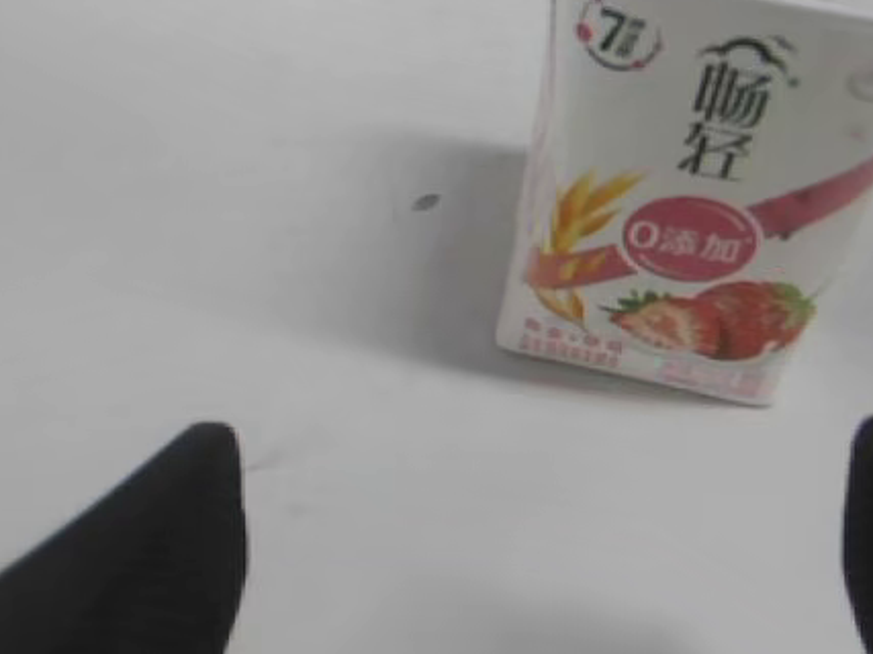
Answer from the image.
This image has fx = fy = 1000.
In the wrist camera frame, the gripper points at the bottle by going up.
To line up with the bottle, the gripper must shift right.
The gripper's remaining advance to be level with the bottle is one inch.
